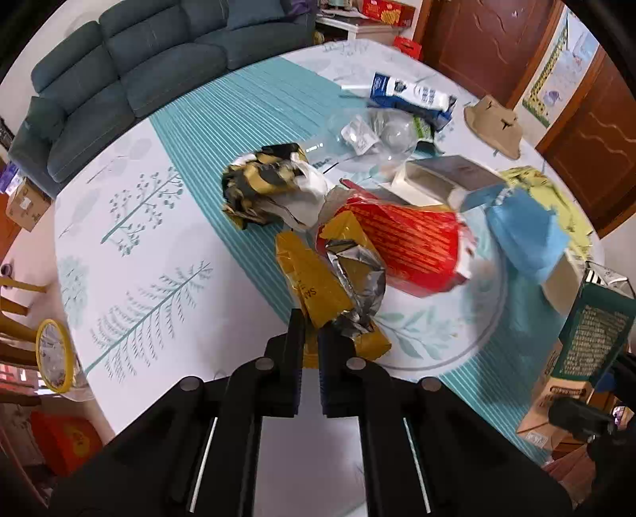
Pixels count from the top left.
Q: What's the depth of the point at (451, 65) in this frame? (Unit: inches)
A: roughly 62.1 inches
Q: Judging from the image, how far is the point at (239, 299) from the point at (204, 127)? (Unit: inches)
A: roughly 8.6 inches
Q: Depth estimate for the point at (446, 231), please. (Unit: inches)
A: roughly 5.3 inches
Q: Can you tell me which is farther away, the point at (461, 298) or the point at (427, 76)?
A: the point at (427, 76)
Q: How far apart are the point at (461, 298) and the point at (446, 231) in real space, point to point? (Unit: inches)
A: roughly 3.2 inches
